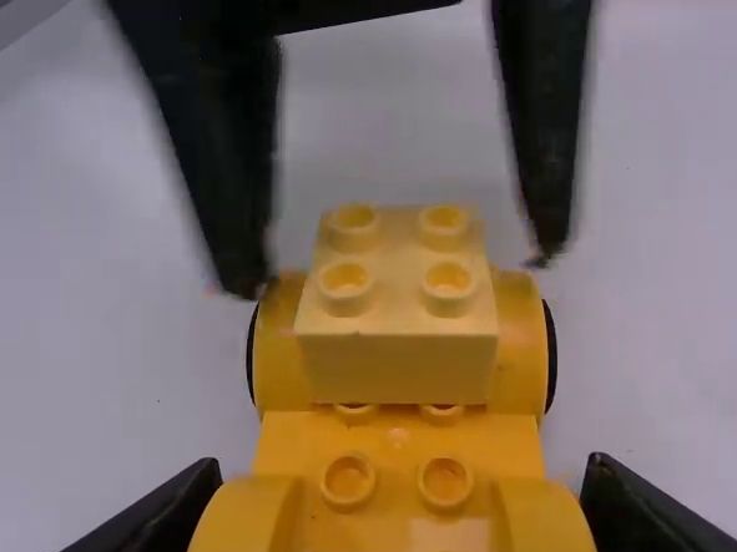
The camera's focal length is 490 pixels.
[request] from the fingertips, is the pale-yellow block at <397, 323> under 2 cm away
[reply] No
